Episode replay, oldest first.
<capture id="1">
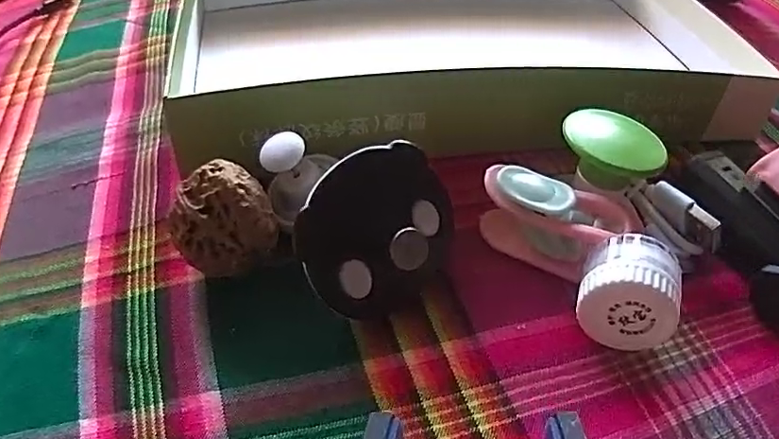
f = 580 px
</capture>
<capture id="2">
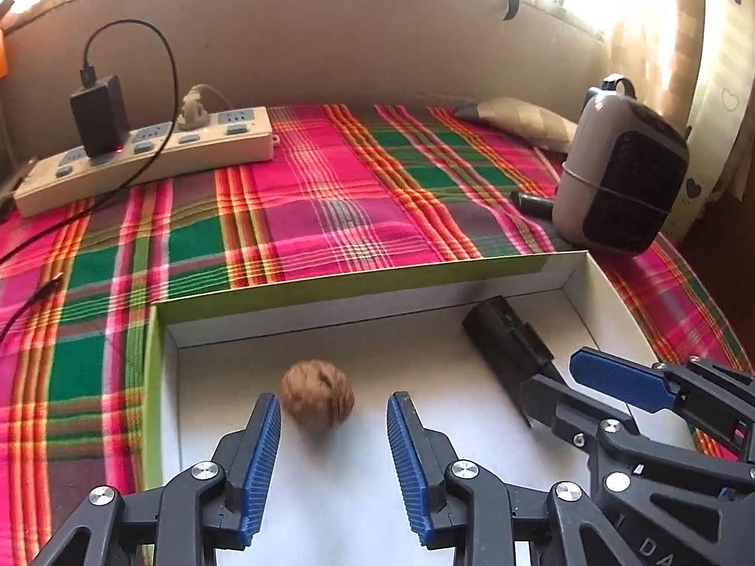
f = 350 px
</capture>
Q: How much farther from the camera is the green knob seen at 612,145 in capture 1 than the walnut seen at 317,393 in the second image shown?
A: 34 mm
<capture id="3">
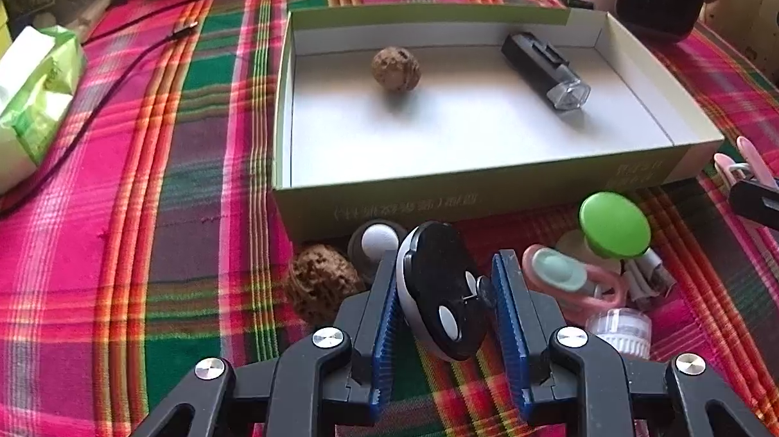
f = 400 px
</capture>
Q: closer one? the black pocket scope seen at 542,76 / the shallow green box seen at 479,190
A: the shallow green box
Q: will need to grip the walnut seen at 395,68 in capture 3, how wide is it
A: approximately 27 mm
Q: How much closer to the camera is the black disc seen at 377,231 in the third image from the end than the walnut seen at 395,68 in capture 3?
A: 68 mm
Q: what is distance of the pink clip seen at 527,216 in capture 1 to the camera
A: approximately 155 mm
